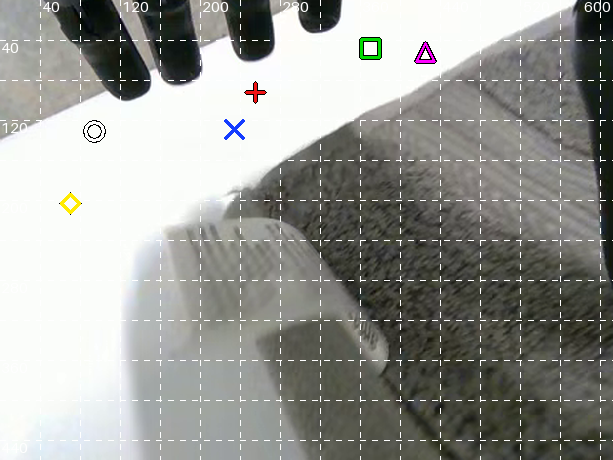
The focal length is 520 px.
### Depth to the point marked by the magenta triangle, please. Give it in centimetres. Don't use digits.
Thirty-six centimetres

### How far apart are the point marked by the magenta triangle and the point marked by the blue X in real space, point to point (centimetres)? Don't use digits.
Fourteen centimetres

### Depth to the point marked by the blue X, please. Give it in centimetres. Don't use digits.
Thirty-six centimetres

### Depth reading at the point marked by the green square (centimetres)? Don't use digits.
Forty centimetres

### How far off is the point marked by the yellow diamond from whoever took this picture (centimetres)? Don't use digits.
Thirty-five centimetres

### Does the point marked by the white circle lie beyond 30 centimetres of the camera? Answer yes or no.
Yes

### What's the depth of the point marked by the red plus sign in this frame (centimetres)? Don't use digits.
Forty centimetres

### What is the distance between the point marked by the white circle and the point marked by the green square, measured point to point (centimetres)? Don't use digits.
Twenty-four centimetres

